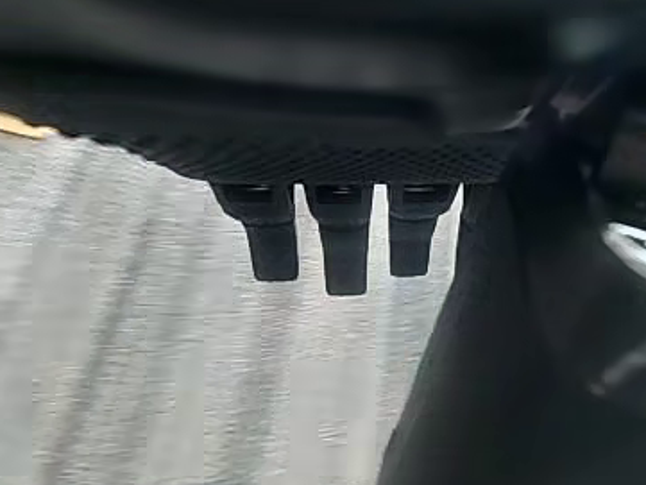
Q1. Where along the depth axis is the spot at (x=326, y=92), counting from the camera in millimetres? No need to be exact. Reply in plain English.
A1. I'd estimate 61mm.

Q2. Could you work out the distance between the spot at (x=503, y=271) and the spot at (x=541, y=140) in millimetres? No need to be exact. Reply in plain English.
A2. I'd say 18mm.

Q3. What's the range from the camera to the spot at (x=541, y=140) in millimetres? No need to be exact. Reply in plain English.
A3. It's 68mm away.

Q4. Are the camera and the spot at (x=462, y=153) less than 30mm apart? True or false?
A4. False.

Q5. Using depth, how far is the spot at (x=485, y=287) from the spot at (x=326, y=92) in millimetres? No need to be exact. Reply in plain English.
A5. approx 33mm

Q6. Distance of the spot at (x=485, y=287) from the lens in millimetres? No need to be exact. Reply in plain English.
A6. Roughly 71mm.

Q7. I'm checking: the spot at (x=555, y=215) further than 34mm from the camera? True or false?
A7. True.

